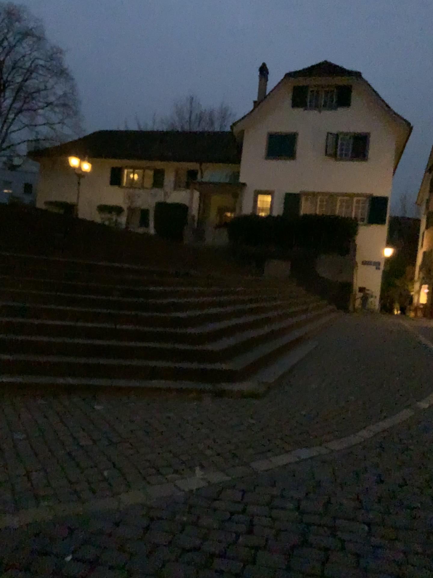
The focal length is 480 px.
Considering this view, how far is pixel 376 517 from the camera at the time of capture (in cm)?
277

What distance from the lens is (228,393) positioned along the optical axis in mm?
4992

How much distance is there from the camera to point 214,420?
4219 mm

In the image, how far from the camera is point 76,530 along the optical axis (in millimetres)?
2418

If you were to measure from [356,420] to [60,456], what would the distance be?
108 inches

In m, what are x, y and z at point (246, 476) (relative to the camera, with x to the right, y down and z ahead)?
(0.20, 1.28, 3.19)

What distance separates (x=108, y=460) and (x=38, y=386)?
1.65m

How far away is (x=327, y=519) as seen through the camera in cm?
269

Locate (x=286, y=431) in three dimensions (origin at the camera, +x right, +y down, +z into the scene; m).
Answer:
(0.61, 1.27, 4.13)

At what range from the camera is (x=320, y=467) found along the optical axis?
11.3 feet

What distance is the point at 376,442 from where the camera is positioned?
161 inches

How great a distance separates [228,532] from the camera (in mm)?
2496

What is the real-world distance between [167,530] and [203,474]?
2.35 feet

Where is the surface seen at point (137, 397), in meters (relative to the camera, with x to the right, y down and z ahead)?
(-0.75, 1.10, 4.62)

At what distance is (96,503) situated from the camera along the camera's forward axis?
270 centimetres
